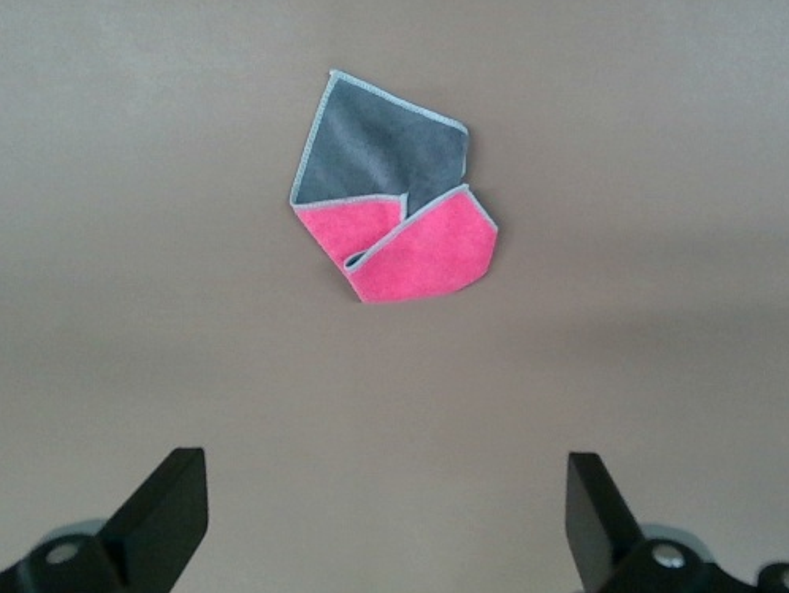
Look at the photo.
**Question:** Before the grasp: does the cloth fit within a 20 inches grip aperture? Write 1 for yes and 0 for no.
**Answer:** 1

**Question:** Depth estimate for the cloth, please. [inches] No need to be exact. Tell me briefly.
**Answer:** The cloth sits about 22 inches away.

